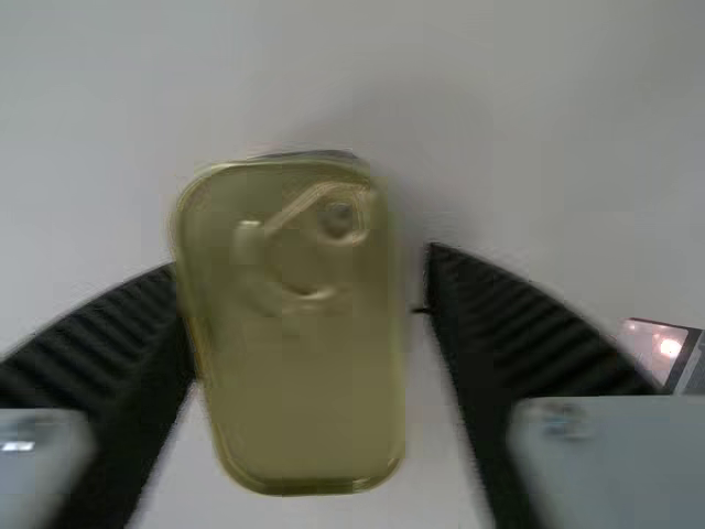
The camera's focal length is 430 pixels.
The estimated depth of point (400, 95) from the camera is 145 mm.
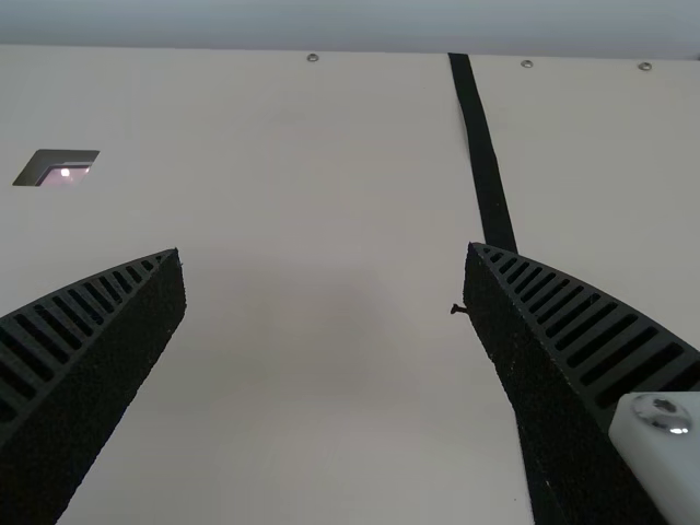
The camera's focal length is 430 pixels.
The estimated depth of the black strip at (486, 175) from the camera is 384 mm.
